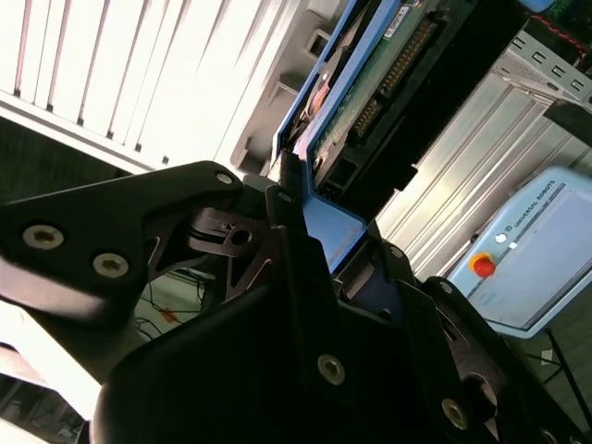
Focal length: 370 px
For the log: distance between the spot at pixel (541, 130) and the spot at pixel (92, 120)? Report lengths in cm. About 60.8 cm.
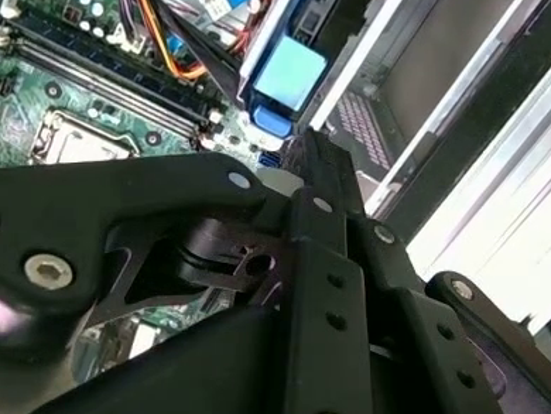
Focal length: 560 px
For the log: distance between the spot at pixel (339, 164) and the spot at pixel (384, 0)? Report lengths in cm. About 10.3 cm.
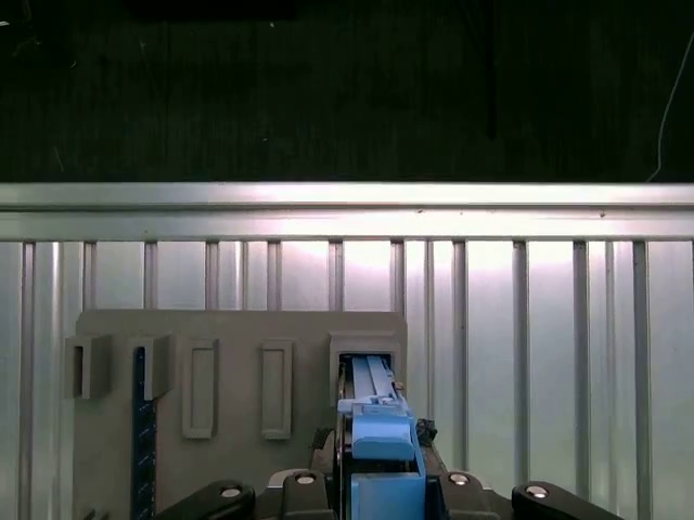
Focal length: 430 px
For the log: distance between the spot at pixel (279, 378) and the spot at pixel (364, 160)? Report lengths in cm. About 91.4 cm.
